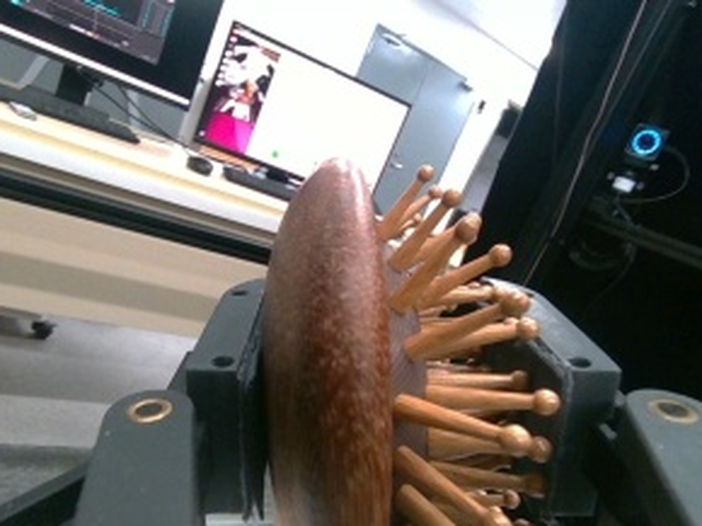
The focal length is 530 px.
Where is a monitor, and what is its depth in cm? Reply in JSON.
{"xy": [291, 115], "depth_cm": 160.1}
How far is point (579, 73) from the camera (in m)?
1.17
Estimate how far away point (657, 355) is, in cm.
121.2
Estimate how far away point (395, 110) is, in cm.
170.1
